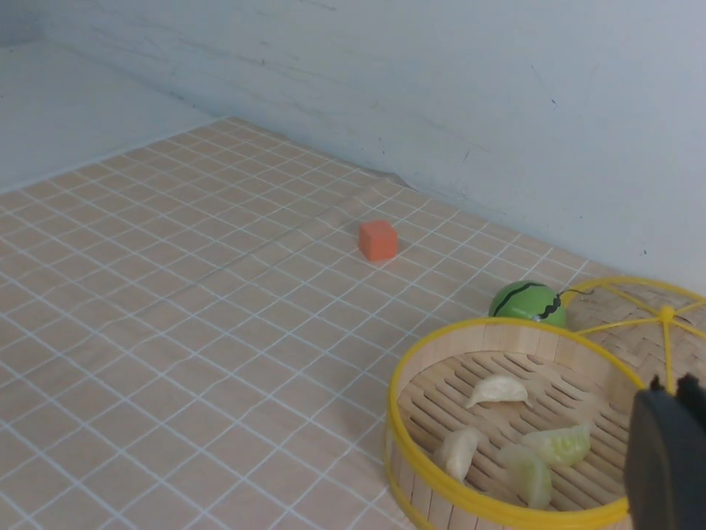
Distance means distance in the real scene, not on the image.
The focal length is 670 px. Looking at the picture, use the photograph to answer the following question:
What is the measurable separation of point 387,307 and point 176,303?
22.9cm

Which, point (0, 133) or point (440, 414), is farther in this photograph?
point (0, 133)

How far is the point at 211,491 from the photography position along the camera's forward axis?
1.758ft

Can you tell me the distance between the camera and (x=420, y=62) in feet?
2.903

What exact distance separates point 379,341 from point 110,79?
3.099 ft

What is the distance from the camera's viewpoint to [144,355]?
2.212 feet

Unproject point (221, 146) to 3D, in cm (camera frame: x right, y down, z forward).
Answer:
(-21.0, -19.0, 110.5)

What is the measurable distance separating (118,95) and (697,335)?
1077mm

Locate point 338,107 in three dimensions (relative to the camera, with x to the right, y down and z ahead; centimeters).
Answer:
(-2.1, -23.9, 102.4)

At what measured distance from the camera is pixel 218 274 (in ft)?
2.601

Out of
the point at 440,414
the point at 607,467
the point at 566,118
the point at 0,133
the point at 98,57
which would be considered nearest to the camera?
the point at 607,467

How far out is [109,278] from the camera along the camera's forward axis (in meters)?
0.784

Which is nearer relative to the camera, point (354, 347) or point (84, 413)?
point (84, 413)

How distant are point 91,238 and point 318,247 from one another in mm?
277

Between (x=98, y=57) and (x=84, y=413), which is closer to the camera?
(x=84, y=413)

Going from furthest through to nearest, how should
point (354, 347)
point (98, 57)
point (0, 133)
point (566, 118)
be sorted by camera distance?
point (98, 57) > point (0, 133) > point (566, 118) > point (354, 347)

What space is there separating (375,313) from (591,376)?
0.243 meters

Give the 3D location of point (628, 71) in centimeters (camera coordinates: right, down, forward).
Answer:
(29.7, -21.0, 70.6)

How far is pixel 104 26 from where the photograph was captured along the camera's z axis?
4.446 ft

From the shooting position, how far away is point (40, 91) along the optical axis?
1303mm

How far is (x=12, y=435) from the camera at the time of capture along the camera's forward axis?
586mm

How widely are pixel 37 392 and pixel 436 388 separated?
14.16 inches

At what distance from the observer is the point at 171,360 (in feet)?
2.191
